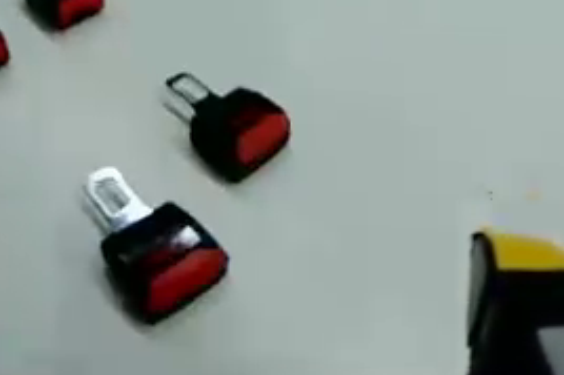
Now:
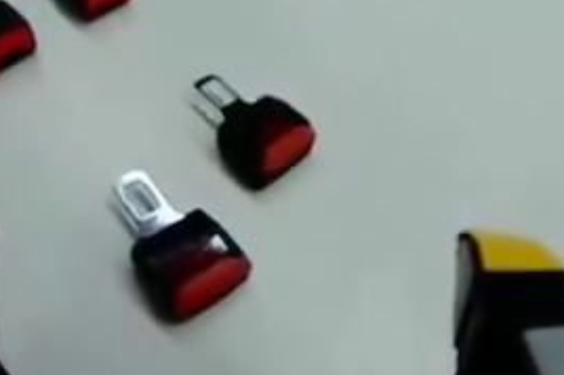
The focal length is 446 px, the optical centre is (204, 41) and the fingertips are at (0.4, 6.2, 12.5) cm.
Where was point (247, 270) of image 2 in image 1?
[223, 263]
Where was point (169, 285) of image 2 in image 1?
[141, 281]
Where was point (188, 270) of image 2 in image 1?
[160, 264]
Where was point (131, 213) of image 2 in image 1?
[102, 210]
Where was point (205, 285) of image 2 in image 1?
[178, 279]
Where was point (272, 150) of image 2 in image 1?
[246, 141]
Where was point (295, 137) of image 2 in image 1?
[270, 127]
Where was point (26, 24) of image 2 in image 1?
[0, 36]
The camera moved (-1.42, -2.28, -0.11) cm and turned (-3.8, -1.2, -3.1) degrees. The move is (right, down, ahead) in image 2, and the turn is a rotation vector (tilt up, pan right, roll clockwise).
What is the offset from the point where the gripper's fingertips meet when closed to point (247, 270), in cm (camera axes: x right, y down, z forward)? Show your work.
Same point in image 1: (223, 263)
Lens distortion: too large to triangulate
Estimated depth: about 21.1 cm
Right of the camera: about 2.3 cm
Down from the camera: about 12.0 cm
From the fingertips = (right, down, depth) - fingertips = (2.3, 12.0, 21.1) - (0.4, 6.2, 12.5) = (1.9, 5.8, 8.6) cm
Would closing now pinch that exact spot? no
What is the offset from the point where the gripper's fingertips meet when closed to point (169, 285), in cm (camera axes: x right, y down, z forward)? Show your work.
Same point in image 1: (141, 281)
Lens distortion: too large to triangulate
Estimated depth: about 19.2 cm
Right of the camera: about -1.7 cm
Down from the camera: about 11.8 cm
From the fingertips = (right, down, depth) - fingertips = (-1.7, 11.8, 19.2) - (0.4, 6.2, 12.5) = (-2.1, 5.6, 6.7) cm
Would closing now pinch that exact spot? no
